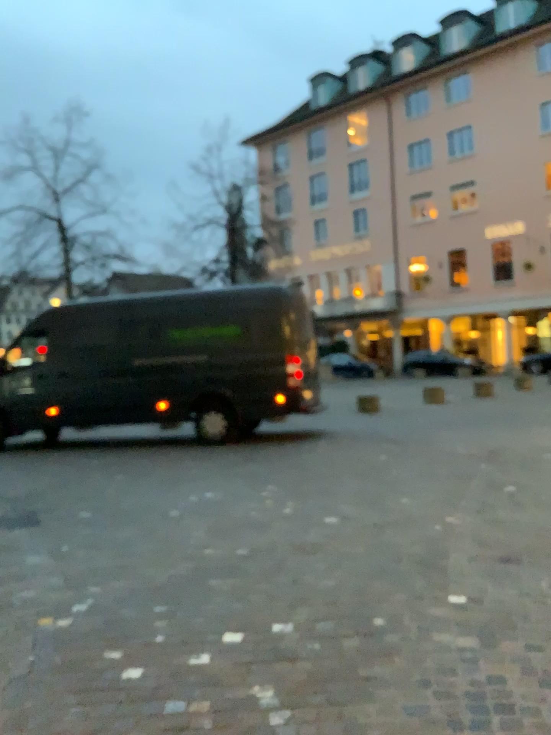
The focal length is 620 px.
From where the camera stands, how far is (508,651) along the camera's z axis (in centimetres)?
277

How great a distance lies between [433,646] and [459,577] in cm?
92

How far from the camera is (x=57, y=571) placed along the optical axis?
436 cm

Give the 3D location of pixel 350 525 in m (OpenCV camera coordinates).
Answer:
(0.60, 1.32, 4.94)

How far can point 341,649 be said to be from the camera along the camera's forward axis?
289 centimetres

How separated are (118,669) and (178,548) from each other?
5.97ft

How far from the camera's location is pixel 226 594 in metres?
3.69

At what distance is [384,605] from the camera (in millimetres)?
3352

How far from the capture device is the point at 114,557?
4566 mm

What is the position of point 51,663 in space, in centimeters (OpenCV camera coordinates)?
(-106, 145, 295)

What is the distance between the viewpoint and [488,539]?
14.3 ft

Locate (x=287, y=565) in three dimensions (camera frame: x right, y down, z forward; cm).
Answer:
(8, 137, 412)

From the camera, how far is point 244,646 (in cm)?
300

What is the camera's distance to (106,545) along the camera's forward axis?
4855 millimetres
